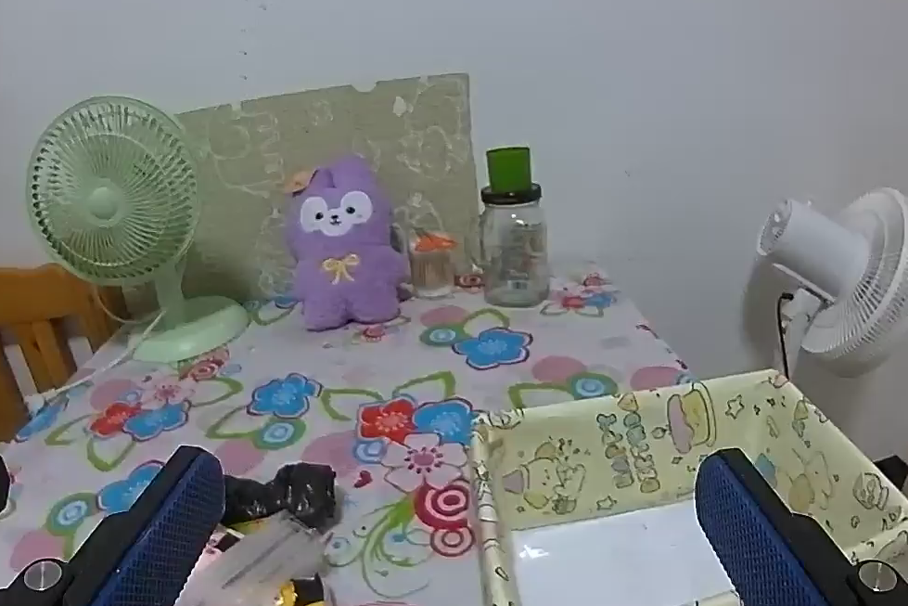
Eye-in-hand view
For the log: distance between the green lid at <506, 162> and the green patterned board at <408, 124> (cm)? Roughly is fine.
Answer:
18 centimetres.
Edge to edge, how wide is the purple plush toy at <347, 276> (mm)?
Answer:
127 millimetres.
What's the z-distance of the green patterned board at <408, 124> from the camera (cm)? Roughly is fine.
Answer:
75 centimetres.
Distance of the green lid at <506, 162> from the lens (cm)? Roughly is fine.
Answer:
64 centimetres.
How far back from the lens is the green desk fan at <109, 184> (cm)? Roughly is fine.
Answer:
51 centimetres.
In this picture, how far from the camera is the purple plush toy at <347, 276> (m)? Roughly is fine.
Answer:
0.67 metres.
